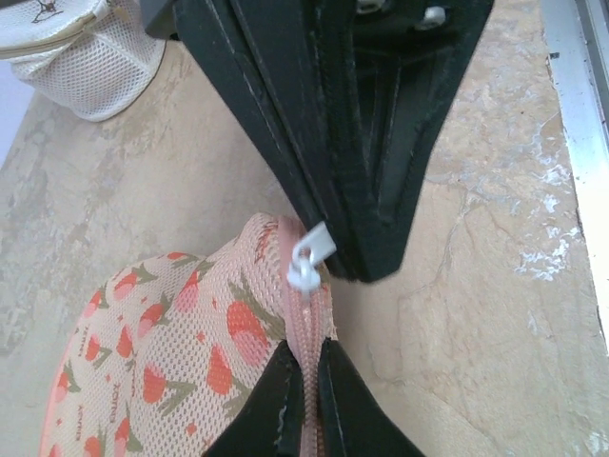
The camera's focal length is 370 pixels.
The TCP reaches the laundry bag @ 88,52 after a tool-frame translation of 9.3 inches left, 2.9 inches up and 14.1 inches forward.
